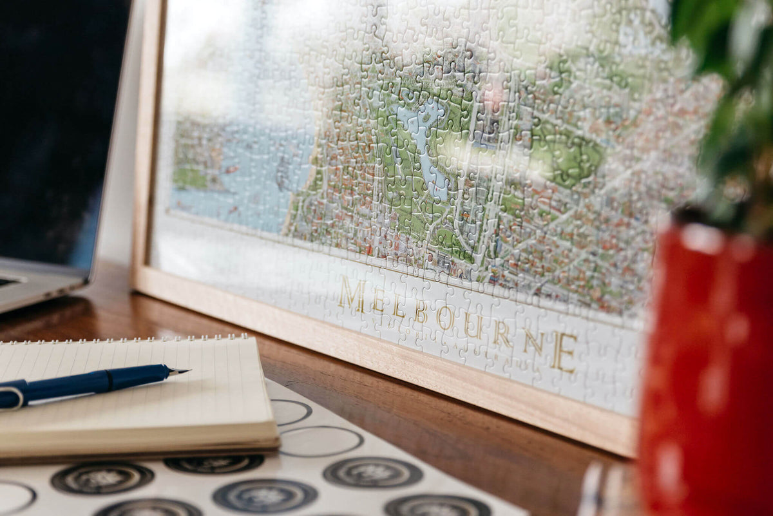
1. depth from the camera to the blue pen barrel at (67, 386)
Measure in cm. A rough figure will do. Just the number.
58
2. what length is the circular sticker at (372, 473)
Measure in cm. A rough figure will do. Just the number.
5
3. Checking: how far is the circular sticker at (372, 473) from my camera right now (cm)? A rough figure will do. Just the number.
55
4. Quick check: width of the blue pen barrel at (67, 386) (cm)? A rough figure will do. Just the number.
1
